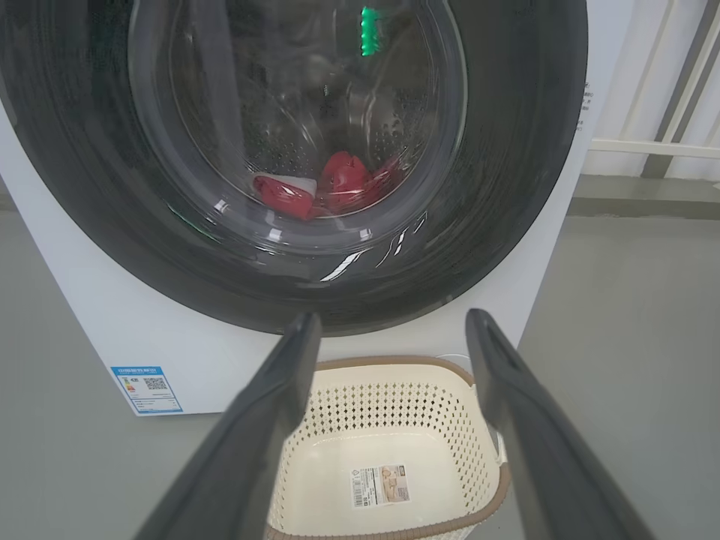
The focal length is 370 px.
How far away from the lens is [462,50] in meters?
0.306

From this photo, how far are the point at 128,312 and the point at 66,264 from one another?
8.4cm

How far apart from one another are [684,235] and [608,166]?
410 mm

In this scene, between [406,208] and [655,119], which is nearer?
[406,208]

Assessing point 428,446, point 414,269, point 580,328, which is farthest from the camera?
point 580,328

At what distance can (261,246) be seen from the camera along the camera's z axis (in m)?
0.424

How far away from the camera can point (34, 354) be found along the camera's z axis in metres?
0.695

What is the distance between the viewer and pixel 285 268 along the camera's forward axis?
0.413 m

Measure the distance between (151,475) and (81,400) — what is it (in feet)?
0.687

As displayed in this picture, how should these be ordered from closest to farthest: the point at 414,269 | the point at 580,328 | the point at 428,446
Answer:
the point at 414,269
the point at 428,446
the point at 580,328

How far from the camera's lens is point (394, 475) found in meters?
0.520

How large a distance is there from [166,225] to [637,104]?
1.484 metres

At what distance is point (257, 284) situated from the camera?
1.333 feet

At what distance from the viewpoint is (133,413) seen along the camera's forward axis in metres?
0.616

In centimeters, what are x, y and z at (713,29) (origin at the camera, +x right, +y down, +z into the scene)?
(105.1, -72.2, 95.0)

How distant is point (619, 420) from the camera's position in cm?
57.9

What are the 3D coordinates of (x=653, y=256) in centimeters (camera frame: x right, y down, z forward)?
(84.7, -3.6, 98.5)

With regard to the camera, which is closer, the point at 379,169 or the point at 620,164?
the point at 379,169

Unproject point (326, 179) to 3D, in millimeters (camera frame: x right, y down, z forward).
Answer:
(-43, -113, 468)

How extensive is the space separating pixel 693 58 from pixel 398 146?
4.228 ft

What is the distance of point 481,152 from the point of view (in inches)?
12.94

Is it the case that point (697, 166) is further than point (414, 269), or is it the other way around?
point (697, 166)

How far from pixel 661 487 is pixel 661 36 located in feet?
4.140
